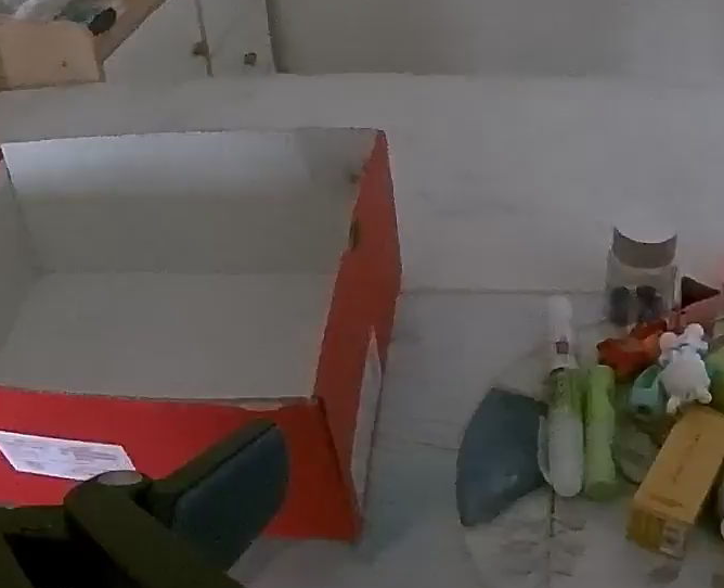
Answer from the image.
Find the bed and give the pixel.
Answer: This image doesn't seem to have a bed in it.
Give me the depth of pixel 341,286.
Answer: 370 mm.
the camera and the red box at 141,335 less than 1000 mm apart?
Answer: Yes.
